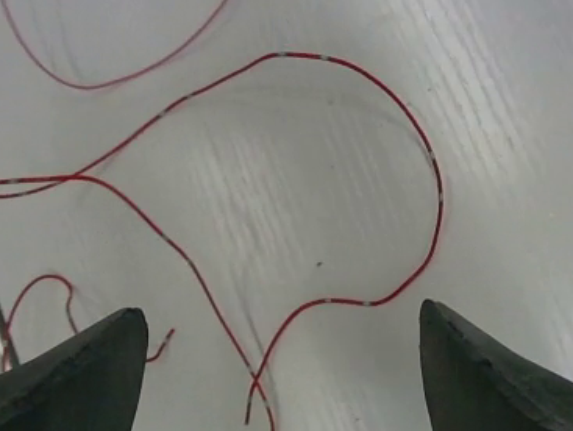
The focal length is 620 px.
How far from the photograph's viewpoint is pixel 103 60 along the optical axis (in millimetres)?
254

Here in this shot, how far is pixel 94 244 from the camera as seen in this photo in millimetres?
253

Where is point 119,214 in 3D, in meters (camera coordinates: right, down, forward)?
(-0.067, 0.000, 0.250)

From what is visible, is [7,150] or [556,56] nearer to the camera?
[556,56]

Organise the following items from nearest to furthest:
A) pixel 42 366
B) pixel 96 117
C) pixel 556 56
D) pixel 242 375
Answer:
1. pixel 42 366
2. pixel 556 56
3. pixel 242 375
4. pixel 96 117

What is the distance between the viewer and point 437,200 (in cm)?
21.8

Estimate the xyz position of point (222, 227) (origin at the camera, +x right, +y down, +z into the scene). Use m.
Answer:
(-0.024, 0.005, 0.238)

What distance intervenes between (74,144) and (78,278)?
0.055 metres

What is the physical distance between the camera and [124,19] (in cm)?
25.2

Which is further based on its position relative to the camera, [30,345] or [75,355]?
[30,345]

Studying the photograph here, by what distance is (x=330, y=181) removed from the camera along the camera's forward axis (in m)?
0.228

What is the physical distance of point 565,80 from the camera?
209 millimetres

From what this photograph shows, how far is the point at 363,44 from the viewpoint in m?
0.227

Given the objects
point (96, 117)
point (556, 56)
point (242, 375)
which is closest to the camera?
point (556, 56)

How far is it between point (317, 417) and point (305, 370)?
1.8 cm

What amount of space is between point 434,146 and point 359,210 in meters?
0.035

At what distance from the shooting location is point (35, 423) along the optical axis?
0.087m

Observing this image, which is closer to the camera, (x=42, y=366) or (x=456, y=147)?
(x=42, y=366)

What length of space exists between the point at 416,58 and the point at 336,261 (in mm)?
79

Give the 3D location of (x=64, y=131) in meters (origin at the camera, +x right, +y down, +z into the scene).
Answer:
(-0.091, -0.034, 0.258)

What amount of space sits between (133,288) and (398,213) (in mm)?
109

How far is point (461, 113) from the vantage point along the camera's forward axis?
217mm

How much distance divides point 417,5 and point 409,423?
150mm
